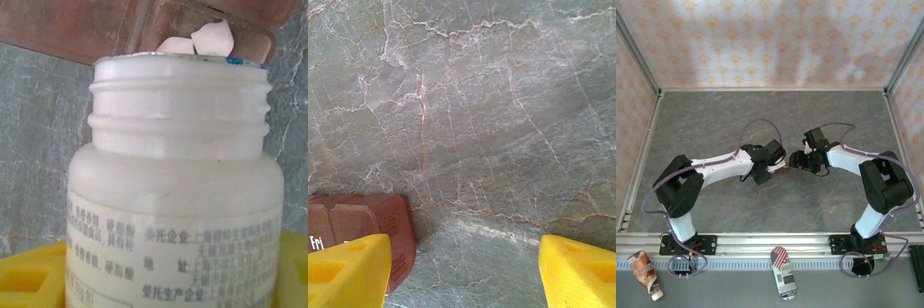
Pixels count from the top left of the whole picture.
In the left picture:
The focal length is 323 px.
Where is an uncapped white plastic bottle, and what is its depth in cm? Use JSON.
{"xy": [177, 195], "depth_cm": 5.3}
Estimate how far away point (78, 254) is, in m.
0.060
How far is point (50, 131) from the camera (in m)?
0.144
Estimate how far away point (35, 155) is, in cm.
15.1
